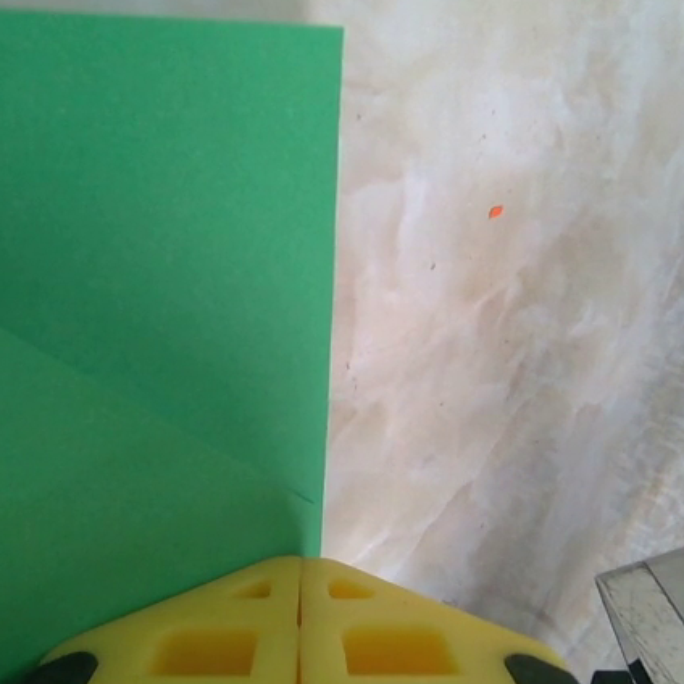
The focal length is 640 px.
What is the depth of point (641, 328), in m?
0.184
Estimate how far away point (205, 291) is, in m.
0.069
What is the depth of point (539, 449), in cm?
15.3
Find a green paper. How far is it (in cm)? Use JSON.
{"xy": [60, 225], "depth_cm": 5.7}
